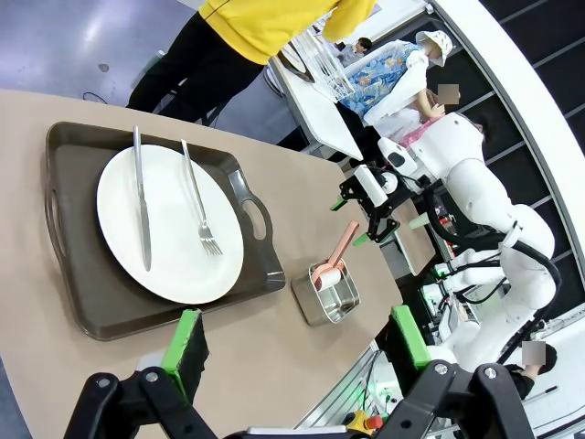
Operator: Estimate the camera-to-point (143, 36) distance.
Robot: 2017mm
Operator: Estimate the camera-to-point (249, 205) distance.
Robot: 669mm
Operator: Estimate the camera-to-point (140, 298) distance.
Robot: 377mm
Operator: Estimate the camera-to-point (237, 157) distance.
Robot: 710mm
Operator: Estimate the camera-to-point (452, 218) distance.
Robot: 3991mm
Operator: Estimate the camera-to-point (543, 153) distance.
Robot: 2964mm
